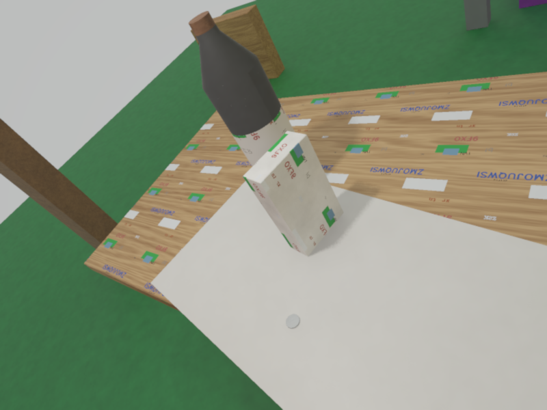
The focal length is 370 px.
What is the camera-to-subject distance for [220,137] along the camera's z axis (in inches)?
35.98

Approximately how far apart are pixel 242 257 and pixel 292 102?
1.445 ft

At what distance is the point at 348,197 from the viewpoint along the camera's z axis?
0.579 metres

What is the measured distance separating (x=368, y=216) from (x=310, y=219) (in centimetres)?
8.9

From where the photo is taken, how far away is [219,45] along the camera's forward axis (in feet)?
1.535

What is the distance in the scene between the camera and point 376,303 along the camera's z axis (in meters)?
0.440

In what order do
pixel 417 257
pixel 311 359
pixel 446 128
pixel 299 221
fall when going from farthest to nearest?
pixel 446 128
pixel 299 221
pixel 417 257
pixel 311 359

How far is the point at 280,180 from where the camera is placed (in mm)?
456

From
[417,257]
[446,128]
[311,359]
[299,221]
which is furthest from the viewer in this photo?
[446,128]

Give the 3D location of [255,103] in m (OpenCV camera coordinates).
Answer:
(-0.025, -0.140, 0.503)

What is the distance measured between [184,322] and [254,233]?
1.402 metres

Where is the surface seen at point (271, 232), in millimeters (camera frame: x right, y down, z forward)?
(-4, 46, 602)

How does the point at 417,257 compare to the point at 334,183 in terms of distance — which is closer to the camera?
the point at 417,257

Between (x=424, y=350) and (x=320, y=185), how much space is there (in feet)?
0.780

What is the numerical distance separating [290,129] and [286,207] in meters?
0.148

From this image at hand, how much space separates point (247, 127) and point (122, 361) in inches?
69.21

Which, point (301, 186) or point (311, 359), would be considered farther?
point (301, 186)

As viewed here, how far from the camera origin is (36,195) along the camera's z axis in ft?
6.229

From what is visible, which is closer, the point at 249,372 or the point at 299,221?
the point at 249,372

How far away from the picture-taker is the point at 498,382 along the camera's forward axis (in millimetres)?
337

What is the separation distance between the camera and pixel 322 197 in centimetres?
51.8

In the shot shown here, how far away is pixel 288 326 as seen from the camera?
0.468 metres

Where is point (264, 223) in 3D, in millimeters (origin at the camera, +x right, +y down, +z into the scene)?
(-16, 32, 624)
